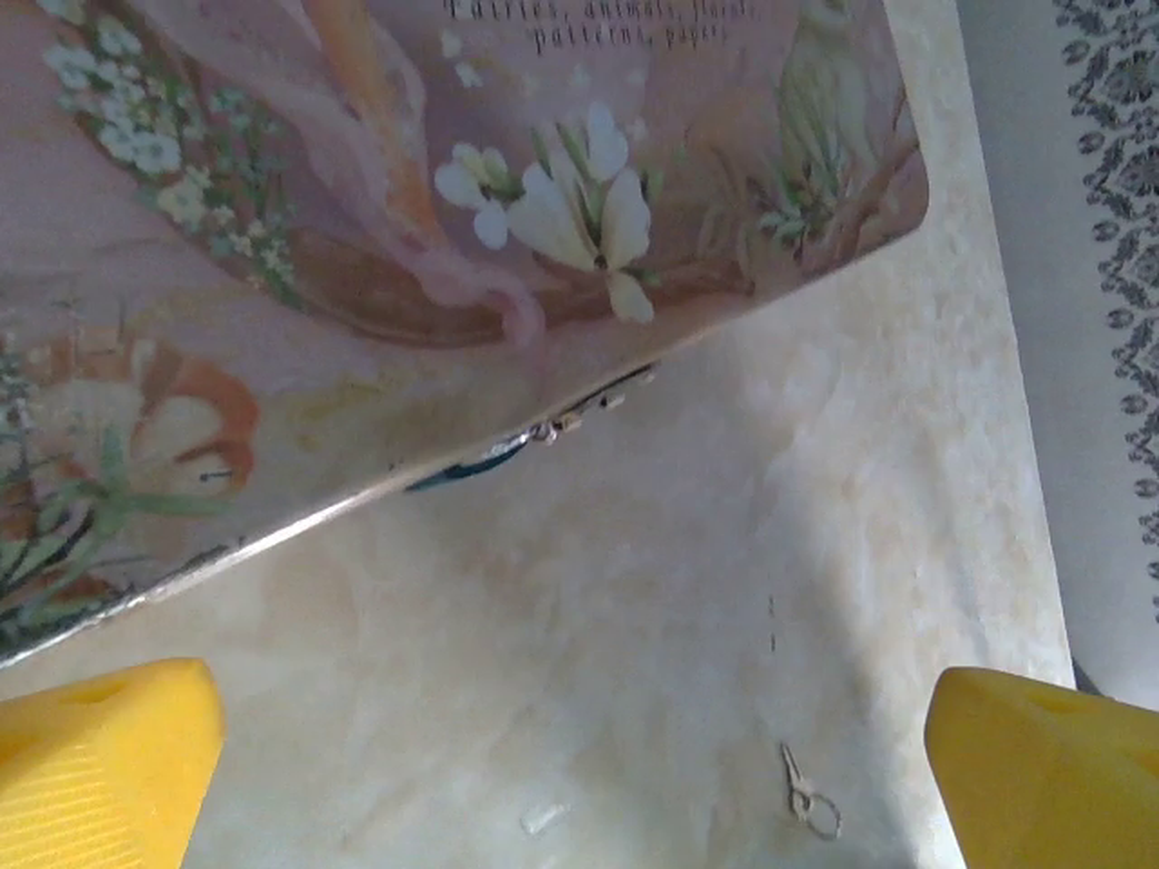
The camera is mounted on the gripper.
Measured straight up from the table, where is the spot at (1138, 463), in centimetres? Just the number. 4.1
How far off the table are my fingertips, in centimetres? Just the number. 8.3
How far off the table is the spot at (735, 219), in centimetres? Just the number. 8.6
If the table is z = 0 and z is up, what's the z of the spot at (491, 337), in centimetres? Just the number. 8.4
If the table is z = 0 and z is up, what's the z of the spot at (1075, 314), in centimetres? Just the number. 2.0
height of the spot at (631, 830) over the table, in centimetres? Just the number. 0.0
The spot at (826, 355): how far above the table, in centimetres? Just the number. 0.0
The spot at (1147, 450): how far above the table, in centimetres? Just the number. 4.7
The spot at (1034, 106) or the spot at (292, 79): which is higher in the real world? spot at (292, 79)
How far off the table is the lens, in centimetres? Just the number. 15.7
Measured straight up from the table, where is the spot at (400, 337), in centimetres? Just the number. 8.4
